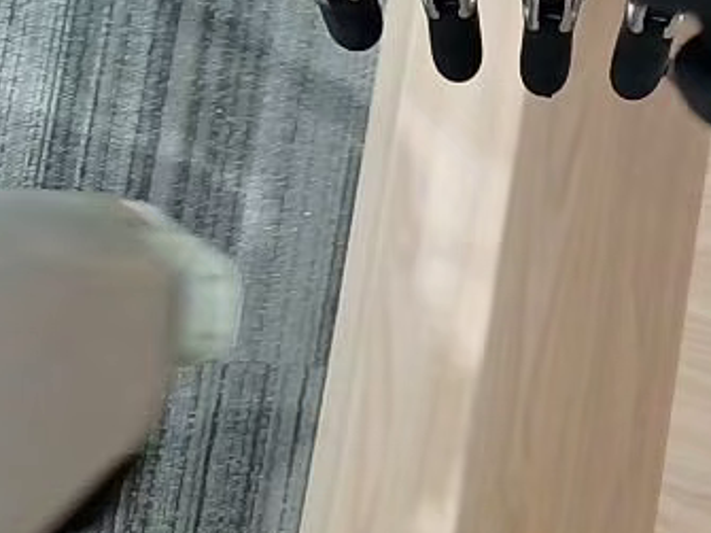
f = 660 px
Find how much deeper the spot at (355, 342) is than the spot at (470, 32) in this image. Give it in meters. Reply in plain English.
The extra depth of the spot at (355, 342) over the spot at (470, 32) is 0.331 m.
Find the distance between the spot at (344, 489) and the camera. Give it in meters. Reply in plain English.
Looking through the camera, the spot at (344, 489) is about 0.495 m away.
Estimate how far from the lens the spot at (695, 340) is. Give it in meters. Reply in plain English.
The spot at (695, 340) is at a depth of 0.587 m.
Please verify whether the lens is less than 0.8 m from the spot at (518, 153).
Yes
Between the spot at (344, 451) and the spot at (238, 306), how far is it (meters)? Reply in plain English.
The spot at (238, 306) and the spot at (344, 451) sit about 0.130 m from each other.
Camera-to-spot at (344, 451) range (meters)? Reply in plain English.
Measured from the camera, the spot at (344, 451) is 0.493 m away.
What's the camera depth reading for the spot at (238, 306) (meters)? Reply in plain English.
The depth at the spot at (238, 306) is 0.514 m.
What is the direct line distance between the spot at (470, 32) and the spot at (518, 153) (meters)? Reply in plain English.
Measured in 3D, the distance from the spot at (470, 32) to the spot at (518, 153) is 0.370 m.
